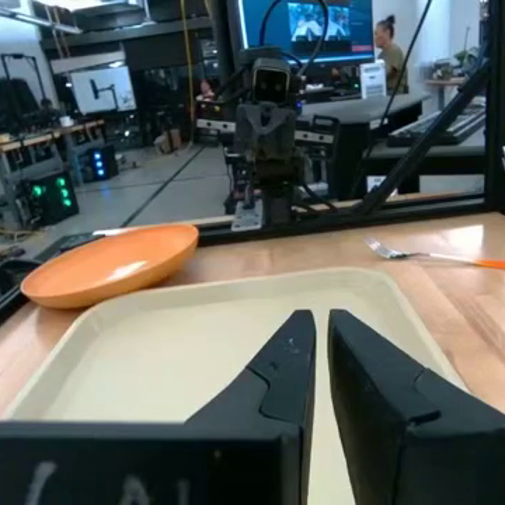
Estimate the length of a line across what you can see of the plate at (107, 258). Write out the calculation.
Real size ≈ 23.4 cm
Edge pixels: (26, 295), (196, 238)
Size in the image = √((196 − 26)² + (295 − 238)²) = 179 px
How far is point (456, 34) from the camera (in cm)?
485.2
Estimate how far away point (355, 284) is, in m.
0.544
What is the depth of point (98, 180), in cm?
596.7
